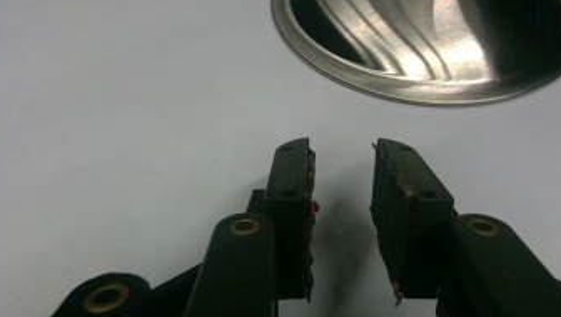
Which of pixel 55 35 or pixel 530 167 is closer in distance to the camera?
pixel 530 167

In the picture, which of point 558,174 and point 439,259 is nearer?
point 439,259

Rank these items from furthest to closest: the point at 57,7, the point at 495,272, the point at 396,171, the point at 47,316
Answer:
the point at 57,7
the point at 47,316
the point at 396,171
the point at 495,272

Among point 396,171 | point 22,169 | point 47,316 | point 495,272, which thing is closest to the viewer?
point 495,272

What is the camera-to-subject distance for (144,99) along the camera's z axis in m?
0.153

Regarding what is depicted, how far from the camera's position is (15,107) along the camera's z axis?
0.159 m

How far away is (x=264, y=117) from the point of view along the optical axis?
0.141 m

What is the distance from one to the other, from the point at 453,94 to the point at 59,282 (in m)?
0.148

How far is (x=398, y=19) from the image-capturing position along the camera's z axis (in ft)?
0.496

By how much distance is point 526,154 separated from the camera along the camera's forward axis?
11.8 centimetres

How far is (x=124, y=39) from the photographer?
0.579ft

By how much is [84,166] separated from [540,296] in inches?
5.57

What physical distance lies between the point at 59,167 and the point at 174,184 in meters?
0.046

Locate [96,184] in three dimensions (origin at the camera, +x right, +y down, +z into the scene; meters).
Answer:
(-0.065, 0.009, 0.133)

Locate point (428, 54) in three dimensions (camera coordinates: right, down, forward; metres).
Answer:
(0.060, -0.042, 0.142)

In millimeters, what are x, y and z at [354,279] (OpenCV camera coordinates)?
(22, 35, 104)

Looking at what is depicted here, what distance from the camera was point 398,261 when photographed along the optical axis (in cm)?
7.3

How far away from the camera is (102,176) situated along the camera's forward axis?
0.441 ft

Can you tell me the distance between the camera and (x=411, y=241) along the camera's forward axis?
2.69 inches

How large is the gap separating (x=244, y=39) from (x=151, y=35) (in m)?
0.046

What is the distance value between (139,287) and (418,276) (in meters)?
0.051

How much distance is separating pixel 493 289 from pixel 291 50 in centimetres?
13.1

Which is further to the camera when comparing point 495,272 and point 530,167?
point 530,167
